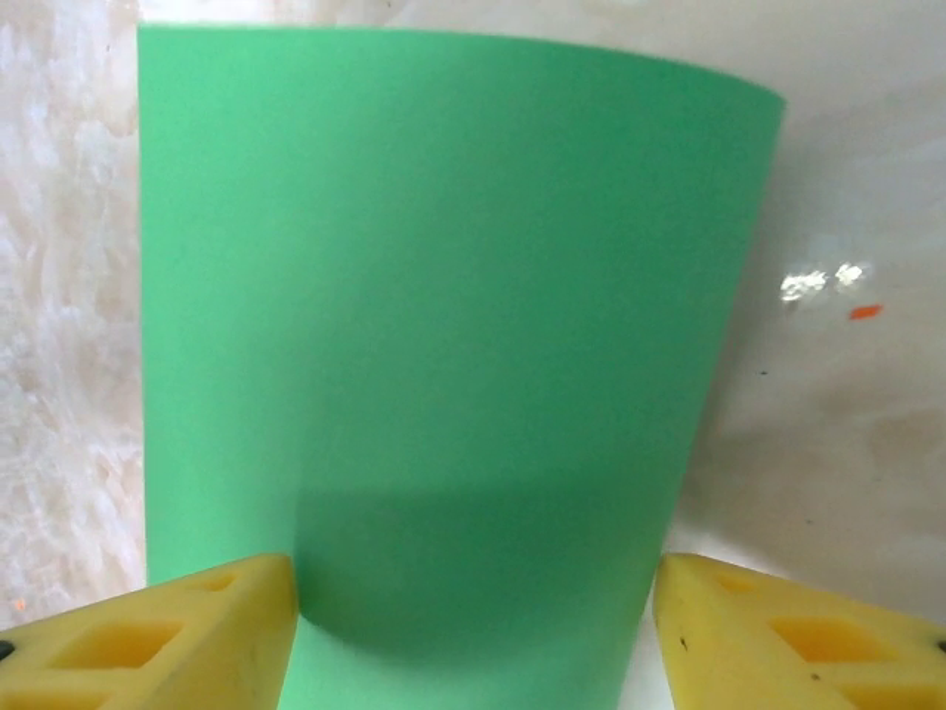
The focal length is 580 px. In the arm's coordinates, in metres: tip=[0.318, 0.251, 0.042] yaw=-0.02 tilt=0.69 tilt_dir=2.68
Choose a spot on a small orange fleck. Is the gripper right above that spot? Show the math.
Small orange fleck: at (865, 311)
Where the gripper would land: (477, 580)
Gap right in the picture ≈ 0.046 m
Gap up in the picture ≈ 0.043 m
Picture right, in the arm's axes = (cos(yaw), sin(yaw)) = (cos(-0.02), sin(-0.02)) = (1.000, -0.020)
Picture up, in the arm's axes = (-sin(yaw), cos(yaw)) = (0.020, 1.000)
Move = gap right × picture right + gap up × picture up = 0.046 × (1.000, -0.020) + 0.043 × (0.020, 1.000) = (0.047, 0.042) m
New position = tip + move = (0.318, 0.251) + (0.047, 0.042) = (0.365, 0.293) m
Length of the move = √(0.047² + 0.042²) = 0.063 m
Lined up (within 0.02 m)? 0.063 ≥ 0.02, so no
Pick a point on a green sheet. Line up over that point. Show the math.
Green sheet: at (441, 259)
Where the gripper would land: (477, 580)
Gap right in the picture ≈ 0.005 m (measured in the arm's xy plane; from this camera angle, the point appears left of the landing spot)
Gap up in the picture ≈ 0.051 m
Picture right, in the arm's axes = (cos(yaw), sin(yaw)) = (cos(-0.02), sin(-0.02)) = (1.000, -0.020)
Picture up, in the arm's axes = (-sin(yaw), cos(yaw)) = (0.020, 1.000)
Move = gap right × picture right + gap up × picture up = 0.005 × (1.000, -0.020) + 0.051 × (0.020, 1.000) = (0.006, 0.051) m
New position = tip + move = (0.318, 0.251) + (0.006, 0.051) = (0.324, 0.302) m
Length of the move = √(0.006² + 0.051²) = 0.051 m
Already lined up (within 0.02 m)? 0.051 ≥ 0.02, so no
